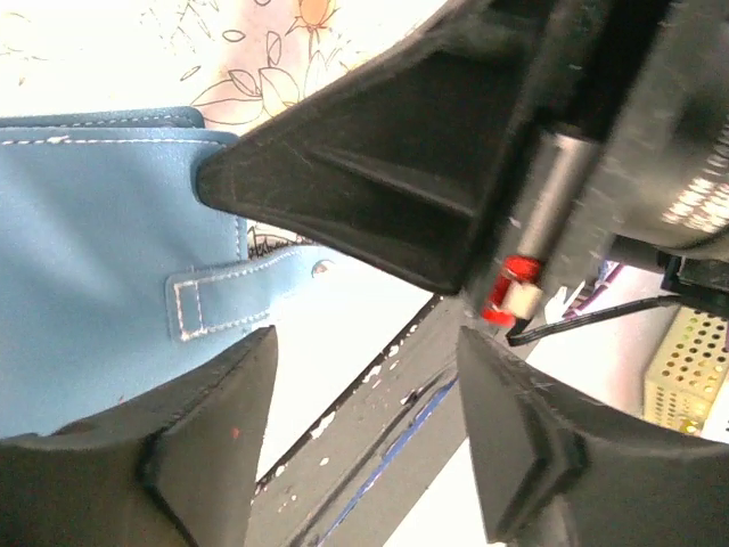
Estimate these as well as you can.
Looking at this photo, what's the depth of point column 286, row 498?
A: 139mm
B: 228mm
B
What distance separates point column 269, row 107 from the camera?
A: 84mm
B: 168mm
B
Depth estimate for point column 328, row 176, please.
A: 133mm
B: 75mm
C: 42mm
A
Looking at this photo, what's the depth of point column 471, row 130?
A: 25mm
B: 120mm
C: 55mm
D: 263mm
B
